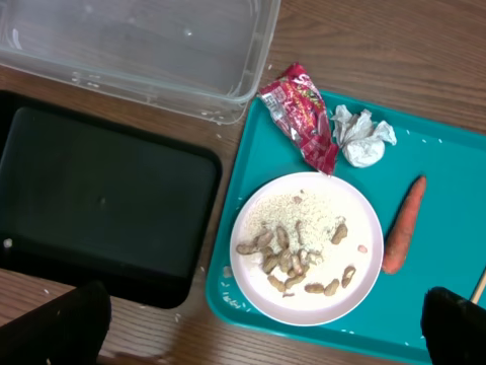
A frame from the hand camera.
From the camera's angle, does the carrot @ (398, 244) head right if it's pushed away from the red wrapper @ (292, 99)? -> yes
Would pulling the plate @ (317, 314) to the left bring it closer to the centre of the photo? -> yes
